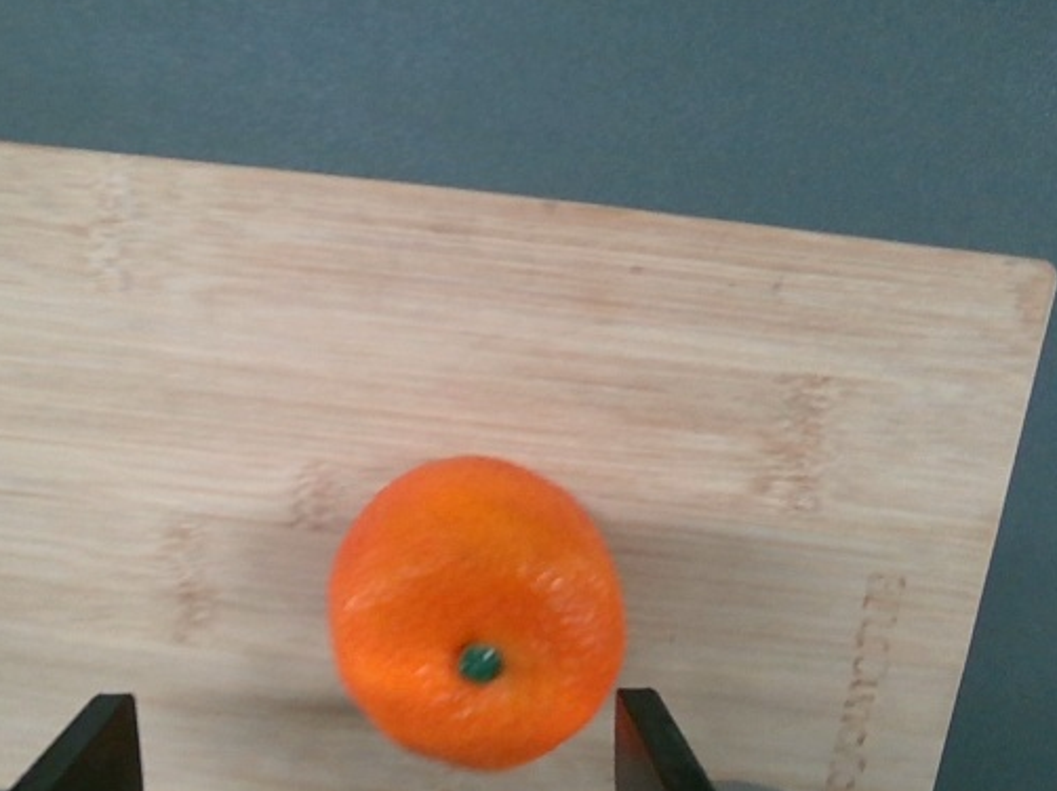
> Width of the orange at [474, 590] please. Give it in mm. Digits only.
63
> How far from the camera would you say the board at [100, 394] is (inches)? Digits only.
8.5
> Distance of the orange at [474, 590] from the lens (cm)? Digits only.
16.6
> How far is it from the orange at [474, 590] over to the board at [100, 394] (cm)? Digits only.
11.7
